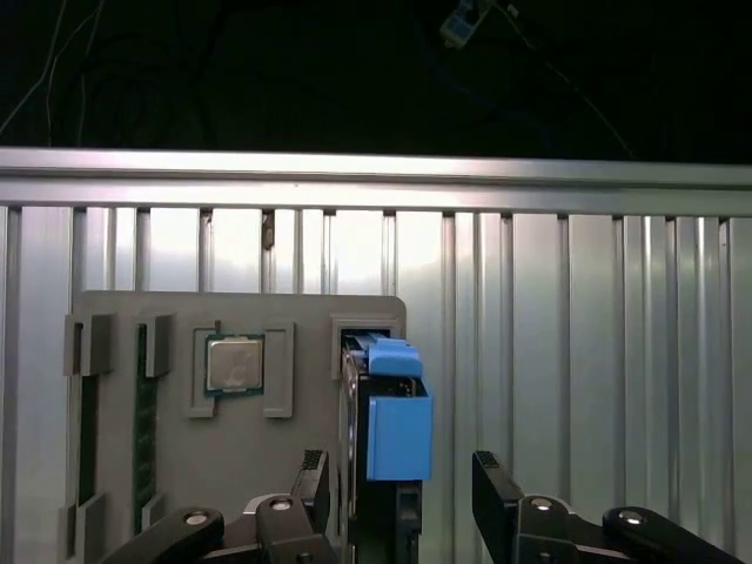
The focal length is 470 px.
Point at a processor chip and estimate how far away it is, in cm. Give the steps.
Location: (233, 355)
Opposite edges: (234, 335), (234, 393)
Span in the image = 393 - 335 = 58 px
Actual span: about 3.5 cm
Distance from the camera = focal length * actual span / span in the image = 470 * 3.5 / 58 = 28.4 cm
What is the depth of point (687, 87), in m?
1.109
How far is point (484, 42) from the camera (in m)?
1.088
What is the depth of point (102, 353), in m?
0.274
